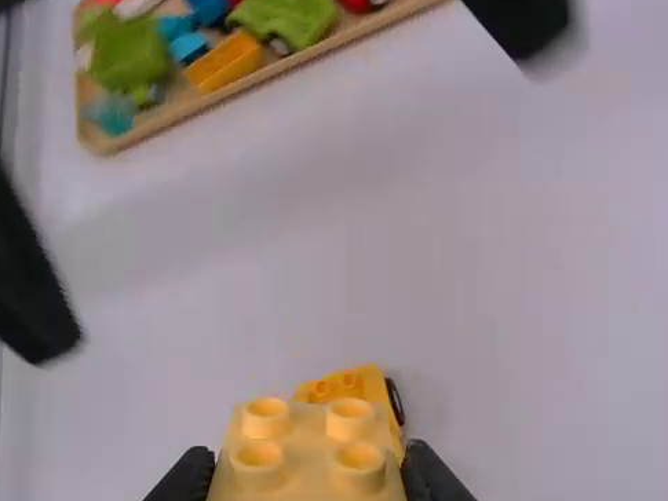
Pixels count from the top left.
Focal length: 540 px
Distance of the point at column 368, row 277 from camera < 0.5 metres? -> Yes
Give the range difference of the point at column 113, row 313 relative to the point at column 537, row 247. A rough figure will do. -> About 0.06 metres
depth of the point at column 449, row 299
A rough figure will do. -> About 0.33 metres
How far is it from the point at column 449, row 299 over to the point at column 382, row 124? A rough figure will do. -> About 0.15 metres
what is distance of the point at column 11, row 55 to the camera
A rough figure will do. -> About 0.60 metres
I want to know how far the point at column 659, row 476 is from the camera. A rough figure will do. -> About 0.26 metres
For this image, determine the depth of the point at column 382, row 124. A rough figure will do. -> About 0.41 metres
